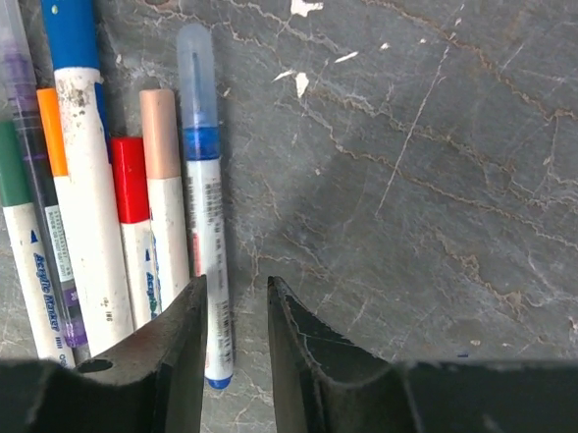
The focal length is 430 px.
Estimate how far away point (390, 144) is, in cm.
15.2
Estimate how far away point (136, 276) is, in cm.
16.0
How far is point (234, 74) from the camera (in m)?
0.149
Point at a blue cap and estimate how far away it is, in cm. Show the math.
Location: (75, 56)
Edge pixels: (49, 37), (94, 32)
Size in the image = √((94 − 49)² + (37 − 32)²) = 45 px
Actual size ≈ 1.5 cm
Depth = focal length × actual size / size in the image = 430 × 1.5 / 45 = 14.3 cm
